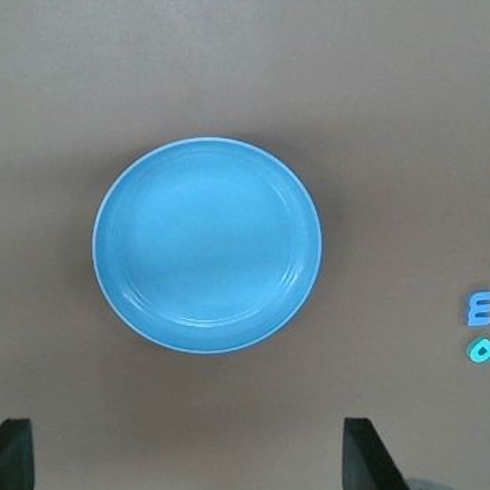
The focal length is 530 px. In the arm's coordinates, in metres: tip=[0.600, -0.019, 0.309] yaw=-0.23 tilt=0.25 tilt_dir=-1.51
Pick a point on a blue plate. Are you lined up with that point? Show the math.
Blue plate: at (206, 245)
Spot straight below the gripper: (184, 189)
Error right in the picture ~ 0.018 m
Error up in the picture ~ -0.052 m
Picture right, in the arm's axes = (cos(yaw), sin(yaw)) = (cos(-0.23), sin(-0.23)) = (0.974, -0.228)
Picture up, in the arm's axes = (-sin(yaw), cos(yaw)) = (0.228, 0.974)
Move = error right * picture right + error up * picture up = 0.018 * (0.974, -0.228) + (-0.052) * (0.228, 0.974) = (0.006, -0.055) m
Goal = tip + move = (0.600, -0.019) + (0.006, -0.055) = (0.606, -0.074) m
Length of the move = sqrt(0.006**2 + (-0.055)**2) = 0.055 m
Lined up (within 0.02 m)? 0.055 >= 0.02, so no
